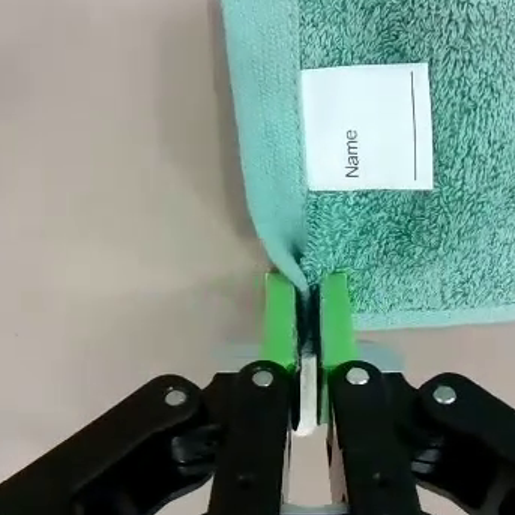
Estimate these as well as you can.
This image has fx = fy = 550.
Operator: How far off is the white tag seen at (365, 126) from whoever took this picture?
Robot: roughly 13.6 cm
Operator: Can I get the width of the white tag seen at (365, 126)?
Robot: roughly 3.3 cm
